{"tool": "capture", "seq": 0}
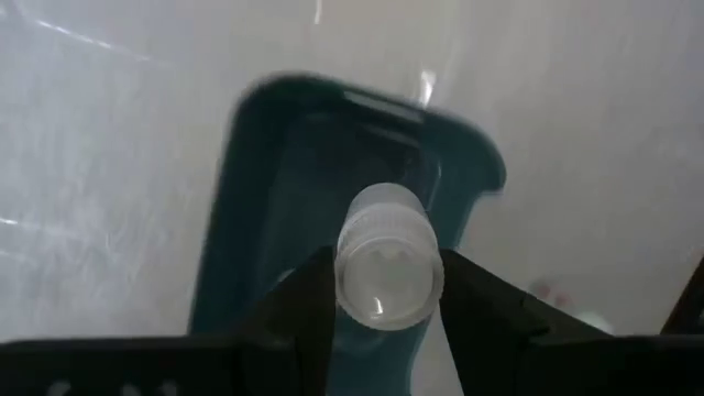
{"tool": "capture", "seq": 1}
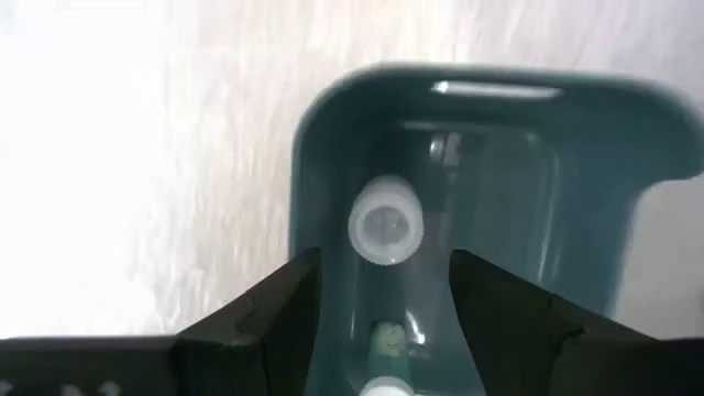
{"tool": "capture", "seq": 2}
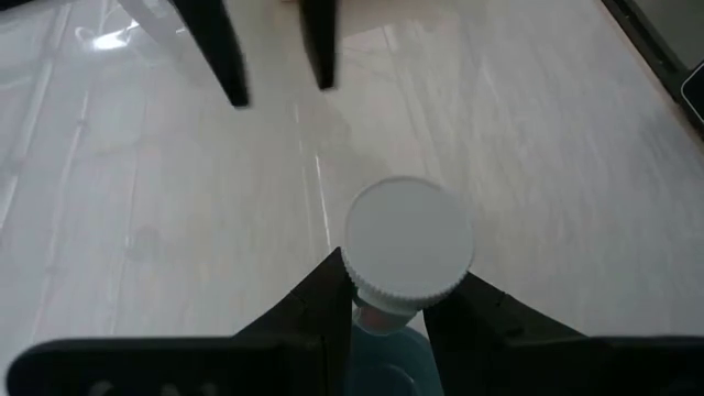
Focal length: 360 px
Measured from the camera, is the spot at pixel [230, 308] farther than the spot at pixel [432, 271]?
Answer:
Yes
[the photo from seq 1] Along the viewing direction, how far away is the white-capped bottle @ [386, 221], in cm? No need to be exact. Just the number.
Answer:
16
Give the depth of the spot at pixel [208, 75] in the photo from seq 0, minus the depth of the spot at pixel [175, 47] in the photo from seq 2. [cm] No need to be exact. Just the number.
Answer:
-14
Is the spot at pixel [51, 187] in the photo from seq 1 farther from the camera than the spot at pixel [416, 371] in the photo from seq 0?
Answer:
No
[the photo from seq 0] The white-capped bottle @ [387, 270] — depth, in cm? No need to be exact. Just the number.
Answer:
10
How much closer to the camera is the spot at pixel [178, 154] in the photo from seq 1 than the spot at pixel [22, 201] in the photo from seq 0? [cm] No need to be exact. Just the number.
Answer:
6
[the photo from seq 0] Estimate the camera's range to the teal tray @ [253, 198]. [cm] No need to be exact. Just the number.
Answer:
24
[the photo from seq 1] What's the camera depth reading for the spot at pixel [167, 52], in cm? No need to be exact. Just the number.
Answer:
21
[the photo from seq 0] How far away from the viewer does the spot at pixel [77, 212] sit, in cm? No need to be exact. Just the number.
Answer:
28
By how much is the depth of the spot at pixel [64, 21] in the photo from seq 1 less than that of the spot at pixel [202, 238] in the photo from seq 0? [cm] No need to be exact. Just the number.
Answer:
7
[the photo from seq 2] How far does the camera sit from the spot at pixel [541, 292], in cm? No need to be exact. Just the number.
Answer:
22
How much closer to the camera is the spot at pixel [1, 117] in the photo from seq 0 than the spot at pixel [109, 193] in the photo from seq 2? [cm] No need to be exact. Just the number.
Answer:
6
